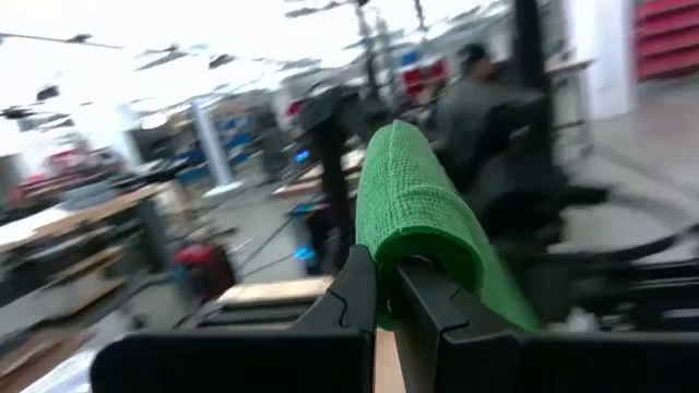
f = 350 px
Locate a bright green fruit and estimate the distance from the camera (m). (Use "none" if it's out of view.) none
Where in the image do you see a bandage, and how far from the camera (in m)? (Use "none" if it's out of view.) (421, 218), 0.10 m
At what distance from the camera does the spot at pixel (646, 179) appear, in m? about 2.94 m
